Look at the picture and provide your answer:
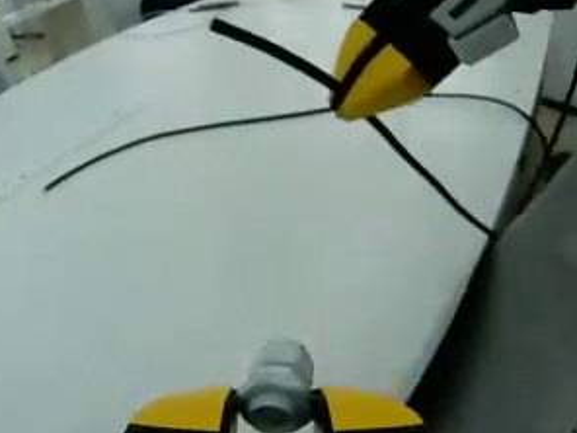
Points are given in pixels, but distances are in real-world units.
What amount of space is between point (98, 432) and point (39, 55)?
4641 mm

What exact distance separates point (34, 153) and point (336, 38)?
646 mm

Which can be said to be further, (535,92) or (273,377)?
(535,92)

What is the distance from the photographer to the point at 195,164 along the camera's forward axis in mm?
503

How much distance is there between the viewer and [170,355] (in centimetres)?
30.4

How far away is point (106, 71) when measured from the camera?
86.3 cm

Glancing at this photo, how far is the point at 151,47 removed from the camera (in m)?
0.95

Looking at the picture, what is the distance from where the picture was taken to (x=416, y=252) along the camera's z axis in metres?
0.36

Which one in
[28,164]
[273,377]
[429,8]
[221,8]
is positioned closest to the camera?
[273,377]

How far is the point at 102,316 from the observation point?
0.34 m

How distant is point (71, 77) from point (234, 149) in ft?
2.11

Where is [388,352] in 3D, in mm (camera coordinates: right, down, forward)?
(75, 101, 290)

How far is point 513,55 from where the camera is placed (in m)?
0.71

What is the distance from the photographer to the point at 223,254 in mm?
384

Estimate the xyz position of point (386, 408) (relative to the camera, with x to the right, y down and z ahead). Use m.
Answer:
(0.025, 0.048, 0.094)

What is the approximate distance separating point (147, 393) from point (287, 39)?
77.8 cm

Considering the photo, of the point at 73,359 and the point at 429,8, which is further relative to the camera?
the point at 73,359

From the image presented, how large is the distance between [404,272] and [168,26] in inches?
42.65

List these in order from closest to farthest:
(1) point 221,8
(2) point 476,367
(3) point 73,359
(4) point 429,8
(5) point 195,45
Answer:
(4) point 429,8, (2) point 476,367, (3) point 73,359, (5) point 195,45, (1) point 221,8

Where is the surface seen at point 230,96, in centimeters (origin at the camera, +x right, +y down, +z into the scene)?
(-9.3, -19.4, 64.5)

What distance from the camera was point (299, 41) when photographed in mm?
831

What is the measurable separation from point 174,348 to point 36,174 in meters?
0.41

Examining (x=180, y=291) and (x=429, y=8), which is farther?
(x=180, y=291)
